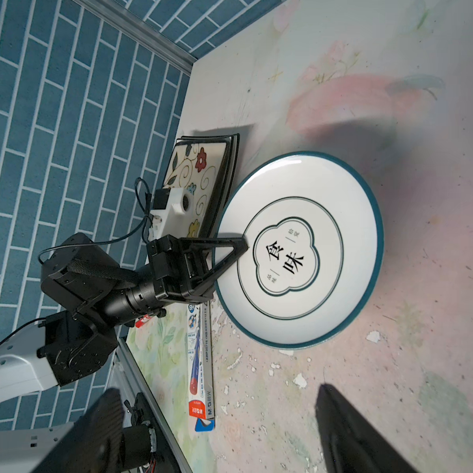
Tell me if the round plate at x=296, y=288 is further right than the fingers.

yes

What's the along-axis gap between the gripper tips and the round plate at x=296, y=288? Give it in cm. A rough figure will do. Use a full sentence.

The gripper's remaining advance to be level with the round plate at x=296, y=288 is 15 cm.

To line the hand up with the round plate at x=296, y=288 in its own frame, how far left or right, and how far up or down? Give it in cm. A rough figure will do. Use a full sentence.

To center the round plate at x=296, y=288 on the tool axis, the gripper moves 8 cm to the right and 6 cm down.

